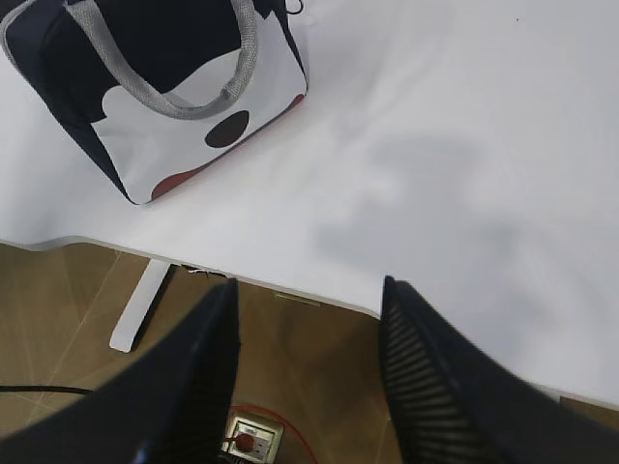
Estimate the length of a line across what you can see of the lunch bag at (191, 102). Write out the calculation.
True size ≈ 25.3 cm
Edges: (43, 102), (298, 102)
Apparent size = 298 - 43 = 255 px
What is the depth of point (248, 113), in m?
0.487
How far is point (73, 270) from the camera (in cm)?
141.4
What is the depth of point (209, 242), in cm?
46.9
